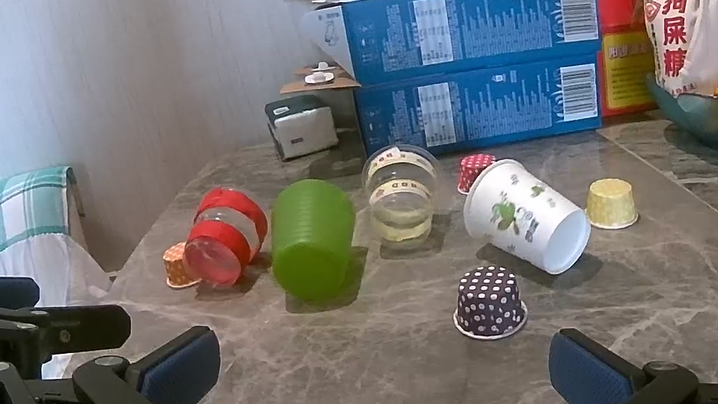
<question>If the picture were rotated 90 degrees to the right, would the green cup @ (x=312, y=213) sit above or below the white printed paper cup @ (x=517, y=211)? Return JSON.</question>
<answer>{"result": "above"}</answer>
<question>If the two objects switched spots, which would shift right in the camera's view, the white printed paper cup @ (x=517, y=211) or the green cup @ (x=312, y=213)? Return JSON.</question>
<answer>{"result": "the green cup"}</answer>
